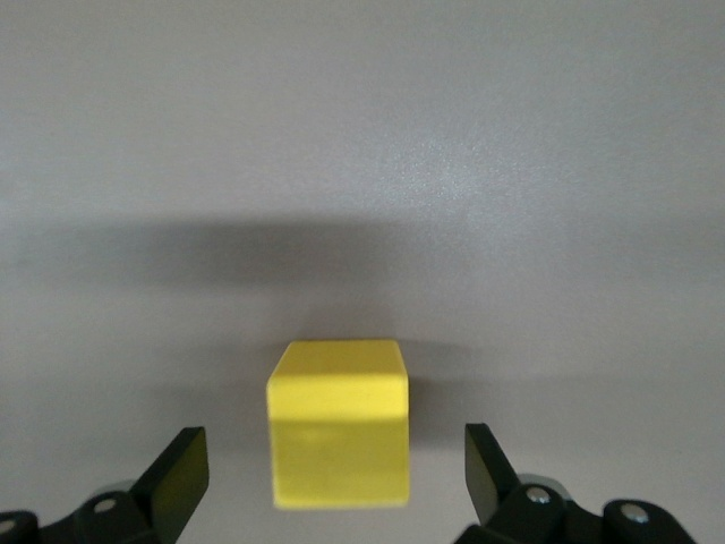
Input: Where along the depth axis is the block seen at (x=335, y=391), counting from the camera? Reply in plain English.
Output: The image puts the block seen at (x=335, y=391) at a depth of 0.154m.
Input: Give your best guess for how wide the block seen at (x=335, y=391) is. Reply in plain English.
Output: The width across the block seen at (x=335, y=391) works out to 0.049m.
